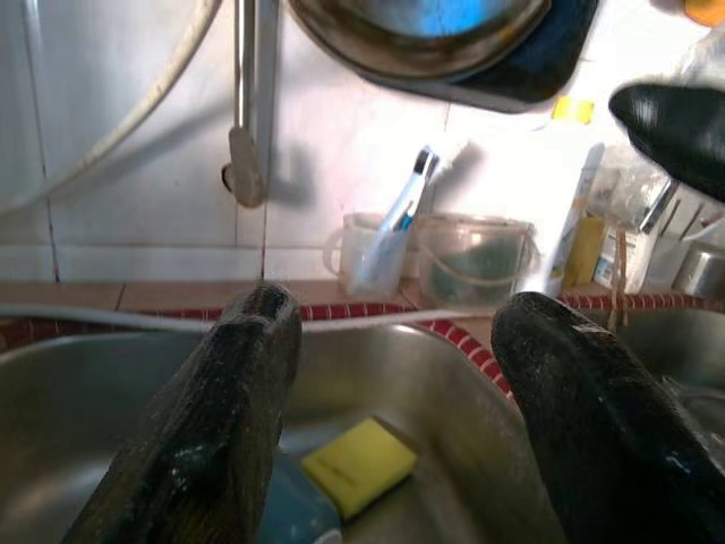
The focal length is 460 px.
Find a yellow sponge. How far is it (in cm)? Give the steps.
Location: (366, 459)
Opposite edges: (340, 436), (382, 493)
Size in pixels = sqrt((382 - 340)^2 + (493 - 436)^2) = 71 px
True size: about 6.9 cm
Depth = focal length * true size / size in pixels = 460 * 6.9 / 71 = 44.7 cm
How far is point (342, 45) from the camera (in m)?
0.395
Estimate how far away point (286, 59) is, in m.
0.417
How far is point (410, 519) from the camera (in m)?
0.414
